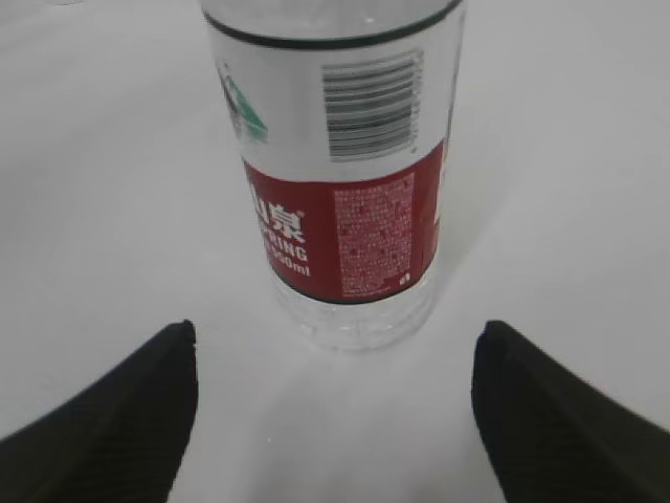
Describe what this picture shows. A clear plastic bottle with a red and white label stands on a pale surface, with two dark gripper fingers reaching in from the bottom of the view.
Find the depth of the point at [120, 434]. Approximately 3.1 in.
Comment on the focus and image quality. Slightly soft and grainy, with muted colours
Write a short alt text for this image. A red-and-white labelled bottle on a white surface in front of a gripper's dark fingers.
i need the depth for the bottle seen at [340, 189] Approximately 5.0 in.
